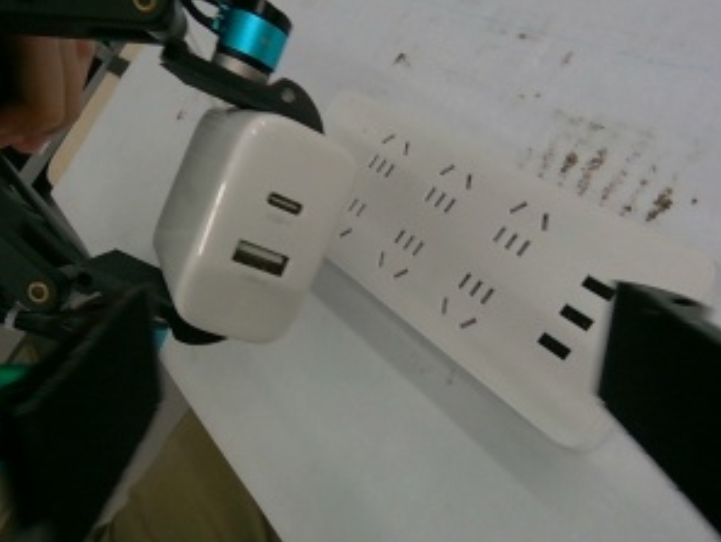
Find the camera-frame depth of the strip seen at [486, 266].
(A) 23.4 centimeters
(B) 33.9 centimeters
A
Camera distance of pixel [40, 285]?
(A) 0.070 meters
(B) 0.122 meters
B
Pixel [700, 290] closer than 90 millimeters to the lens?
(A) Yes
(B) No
B
